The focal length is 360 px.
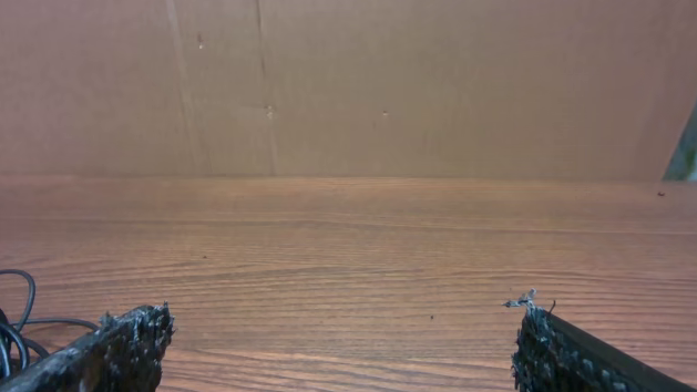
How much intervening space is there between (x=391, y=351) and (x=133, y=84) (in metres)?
0.58

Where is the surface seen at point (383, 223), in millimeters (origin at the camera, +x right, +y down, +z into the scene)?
(48, 37, 490)

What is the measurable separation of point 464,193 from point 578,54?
0.26 meters

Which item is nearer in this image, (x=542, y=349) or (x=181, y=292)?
(x=542, y=349)

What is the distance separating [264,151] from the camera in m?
0.63

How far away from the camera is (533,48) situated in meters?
0.53

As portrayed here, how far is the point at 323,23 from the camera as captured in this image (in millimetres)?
534

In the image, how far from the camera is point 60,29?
563mm

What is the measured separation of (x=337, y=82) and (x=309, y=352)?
410 mm

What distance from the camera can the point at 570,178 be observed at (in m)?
0.61

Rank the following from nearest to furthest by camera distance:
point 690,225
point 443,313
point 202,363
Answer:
point 202,363 < point 443,313 < point 690,225

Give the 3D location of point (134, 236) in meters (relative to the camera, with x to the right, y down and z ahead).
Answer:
(-0.284, 0.054, 0.474)

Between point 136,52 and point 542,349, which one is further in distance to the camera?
point 136,52

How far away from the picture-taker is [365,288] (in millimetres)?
374

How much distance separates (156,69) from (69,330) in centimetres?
41.8

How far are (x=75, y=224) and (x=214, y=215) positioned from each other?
193 mm

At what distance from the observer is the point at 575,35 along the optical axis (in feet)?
1.70

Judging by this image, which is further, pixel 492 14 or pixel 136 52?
pixel 136 52

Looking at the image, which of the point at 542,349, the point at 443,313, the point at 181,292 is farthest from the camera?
the point at 181,292

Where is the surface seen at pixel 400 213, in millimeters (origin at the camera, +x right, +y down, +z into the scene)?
(74, 24, 515)

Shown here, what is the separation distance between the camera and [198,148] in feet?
2.08

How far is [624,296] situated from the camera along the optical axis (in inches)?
14.05

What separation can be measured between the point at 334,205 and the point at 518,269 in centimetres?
26.2
